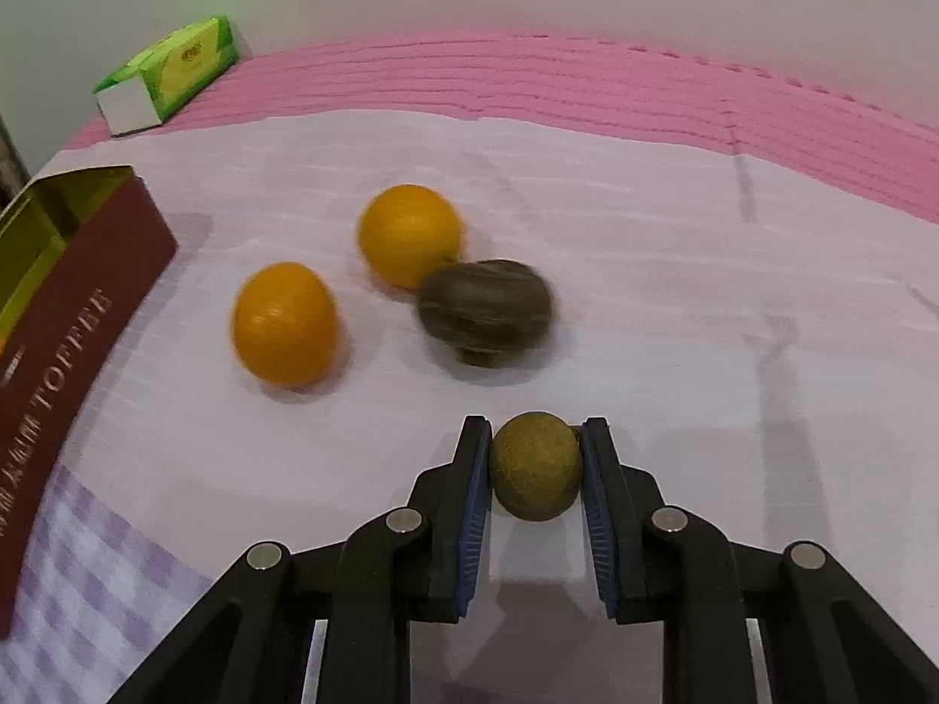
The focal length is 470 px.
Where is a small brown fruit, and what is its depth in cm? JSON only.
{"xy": [534, 465], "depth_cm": 10.4}
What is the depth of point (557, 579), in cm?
10.4
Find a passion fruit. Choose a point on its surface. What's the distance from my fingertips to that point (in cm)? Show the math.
Where the fingertips would meet: at (537, 439), depth ≈ 12.9 cm
Passion fruit: at (483, 308), depth ≈ 12.3 cm
Ahead = object depth - fingertip depth = 12.3 - 12.9 = -0.6 cm
Right of the fingertips ≈ -1.4 cm
Down from the fingertips ≈ -3.7 cm
Distance = √(ahead² + right² + down²) = √((-0.6)² + (-1.4)² + (-3.7)²) = 4.0 cm
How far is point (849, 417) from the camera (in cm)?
12.7
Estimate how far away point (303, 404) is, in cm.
13.4
